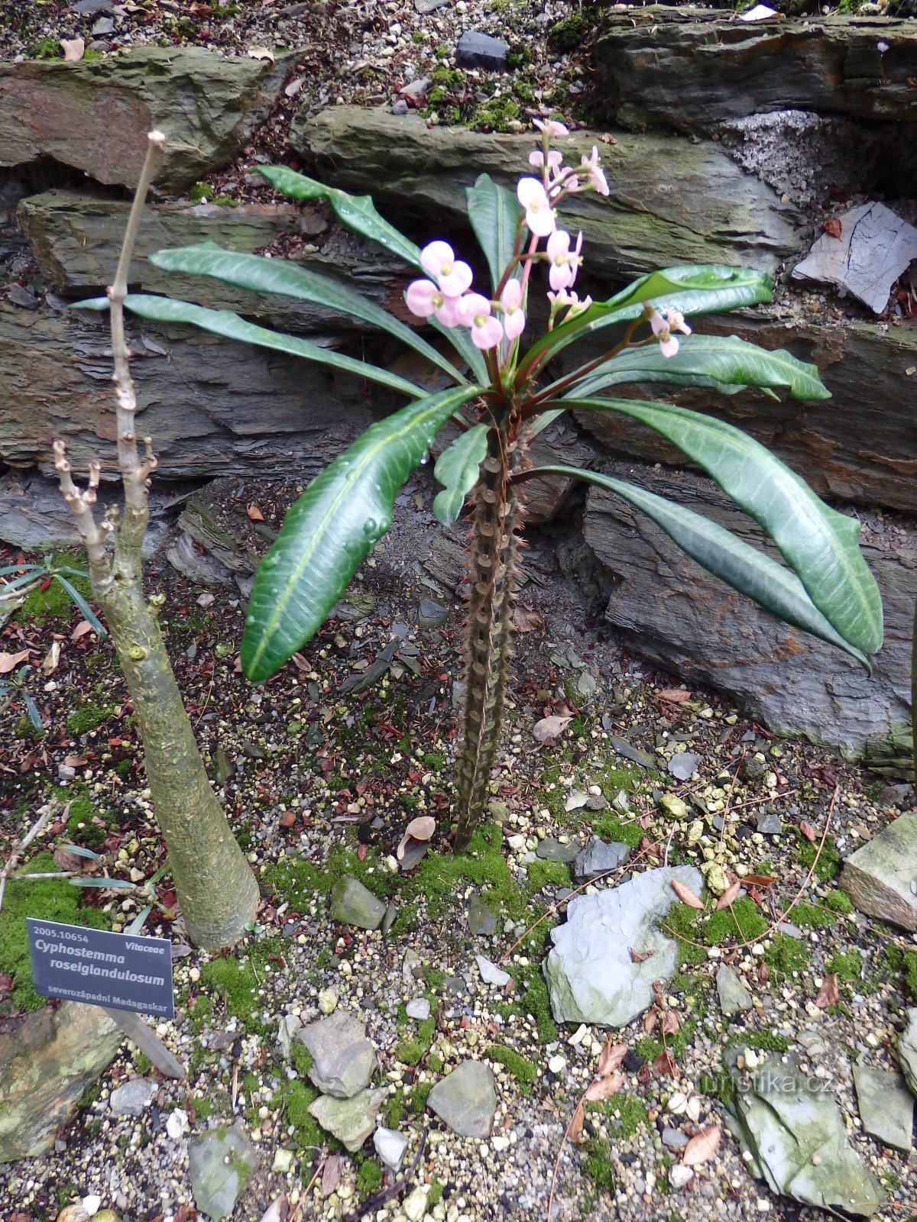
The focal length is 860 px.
- In this image, is the grey slate fragment at [339, 1055] narrower than 10 centimeters? Yes or no?
- yes
- What's the physical length of the green lanceolate leaf at [254, 335]? I need it in cm. Answer in a sentence.
- The longest measurement of the green lanceolate leaf at [254, 335] is around 22.2 centimeters.
- will need to grip the succulent plant with pink flowers, how wide is it
I need it in cm. Answer in a sentence.
- In reality, the succulent plant with pink flowers is 46.2 centimeters wide.
- If I drew a straight line from the spiny plant stem at [488, 626] to the swollen caudex stem at [146, 657], how long would it be? I need it in cm. Answer in a sentence.
- The real-world distance between the spiny plant stem at [488, 626] and the swollen caudex stem at [146, 657] is approximately 23.1 centimeters.
- Figure out the length of the spiny plant stem at [488, 626]. I need it in cm. Answer in a sentence.
- The estimate for the length of the spiny plant stem at [488, 626] is 29.6 centimeters.
- 6.4 centimeters of clearance, enough for the spiny plant stem at [488, 626]? Yes or no?
- yes
